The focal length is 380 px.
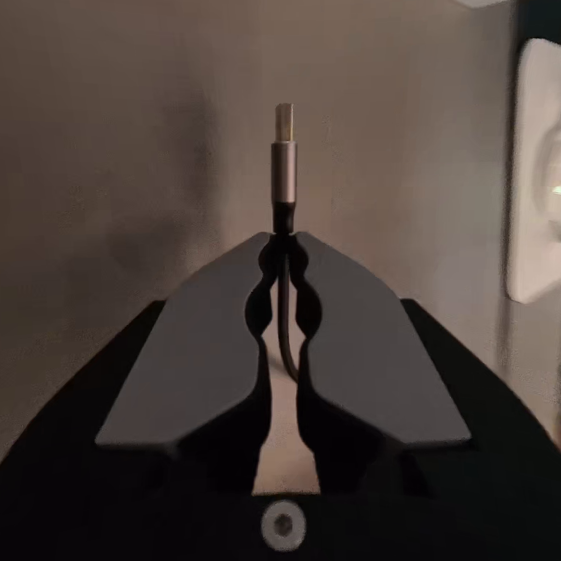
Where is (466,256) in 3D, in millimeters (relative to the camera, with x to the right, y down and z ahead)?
(143, -20, 288)

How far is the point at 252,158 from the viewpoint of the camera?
0.536 ft

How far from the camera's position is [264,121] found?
0.16 m

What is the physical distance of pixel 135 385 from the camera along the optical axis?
0.250 ft

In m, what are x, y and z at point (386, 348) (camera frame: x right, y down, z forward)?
(0.023, 0.014, 0.083)

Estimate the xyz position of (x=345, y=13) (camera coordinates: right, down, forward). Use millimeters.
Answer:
(32, -132, 180)

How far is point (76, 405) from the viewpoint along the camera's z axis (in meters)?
0.07

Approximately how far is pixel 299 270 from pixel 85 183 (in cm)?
7.7

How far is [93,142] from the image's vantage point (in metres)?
0.13

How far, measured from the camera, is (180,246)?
0.15 meters

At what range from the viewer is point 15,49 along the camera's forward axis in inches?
4.33

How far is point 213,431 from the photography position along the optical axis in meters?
0.07

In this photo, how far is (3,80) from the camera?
110mm
